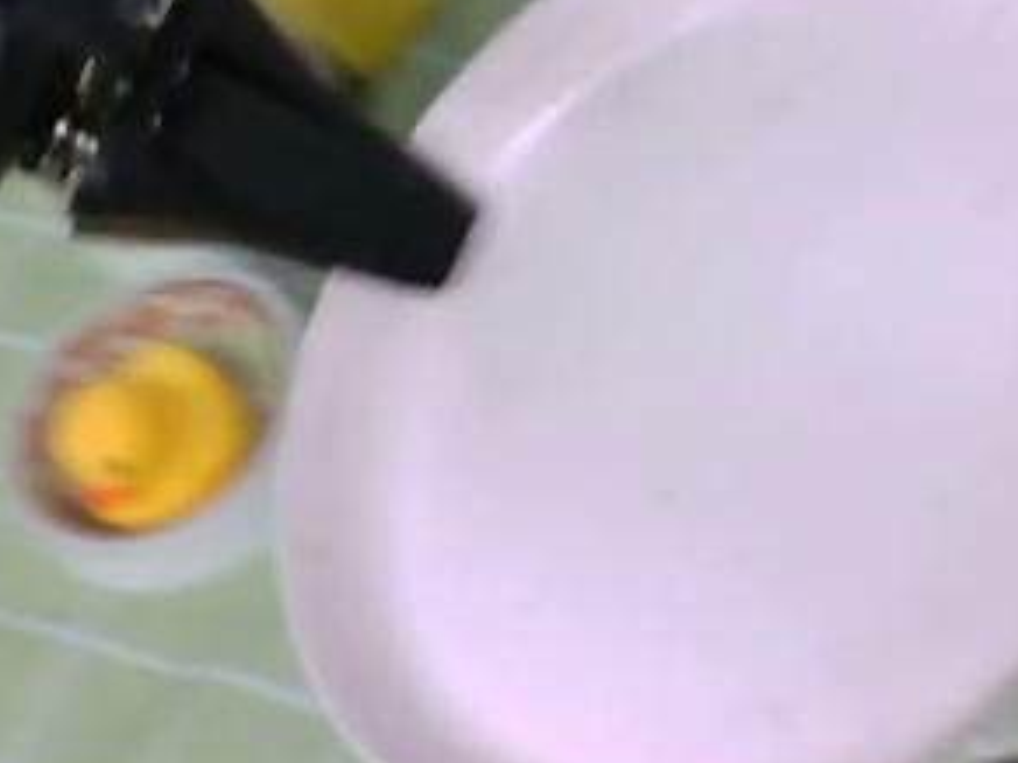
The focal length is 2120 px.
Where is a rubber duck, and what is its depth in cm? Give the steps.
Pixel: (152, 435)
Edge pixels: (76, 484), (234, 387)
Size in pixels = √((234 − 76)² + (484 − 387)²) = 185 px
Real size ≈ 4.7 cm
Distance = focal length × real size / size in pixels = 2120 × 4.7 / 185 = 53.9 cm
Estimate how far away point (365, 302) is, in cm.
44.5
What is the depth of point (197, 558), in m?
0.541
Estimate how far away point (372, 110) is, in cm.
62.1
